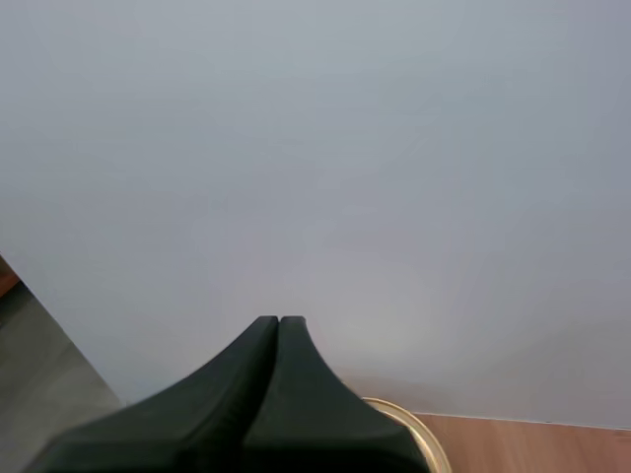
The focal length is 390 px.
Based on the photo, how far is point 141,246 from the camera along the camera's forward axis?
0.390 metres

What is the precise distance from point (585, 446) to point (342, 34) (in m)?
0.496

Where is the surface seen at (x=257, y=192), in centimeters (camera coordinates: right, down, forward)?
(-5.6, -3.7, 33.1)

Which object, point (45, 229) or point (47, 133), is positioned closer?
point (47, 133)

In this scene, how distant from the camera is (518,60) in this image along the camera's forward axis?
0.805 feet

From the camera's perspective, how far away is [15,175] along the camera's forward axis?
0.362 metres

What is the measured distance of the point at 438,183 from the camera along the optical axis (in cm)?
30.1

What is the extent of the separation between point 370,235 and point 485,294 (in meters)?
0.123

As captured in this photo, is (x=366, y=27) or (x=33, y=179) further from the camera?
(x=33, y=179)

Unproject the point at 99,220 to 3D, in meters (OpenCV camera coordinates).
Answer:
(-0.222, -0.015, 0.379)

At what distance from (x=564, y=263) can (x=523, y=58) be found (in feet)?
0.577

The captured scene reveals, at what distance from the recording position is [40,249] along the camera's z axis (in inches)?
16.39

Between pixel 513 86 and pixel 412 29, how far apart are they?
0.077m

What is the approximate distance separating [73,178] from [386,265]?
30.2 centimetres

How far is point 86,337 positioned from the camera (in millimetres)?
503

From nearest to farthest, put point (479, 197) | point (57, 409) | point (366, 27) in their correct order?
point (366, 27) → point (479, 197) → point (57, 409)

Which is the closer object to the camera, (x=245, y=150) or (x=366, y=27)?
(x=366, y=27)

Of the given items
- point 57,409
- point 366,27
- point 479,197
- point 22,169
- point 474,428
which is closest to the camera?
point 366,27

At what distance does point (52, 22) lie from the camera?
0.277 meters

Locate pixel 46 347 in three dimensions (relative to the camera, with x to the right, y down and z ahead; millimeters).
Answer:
(-1291, 524, 1777)

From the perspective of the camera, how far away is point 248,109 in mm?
290

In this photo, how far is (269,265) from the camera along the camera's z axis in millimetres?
377

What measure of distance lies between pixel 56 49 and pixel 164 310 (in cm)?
27.8
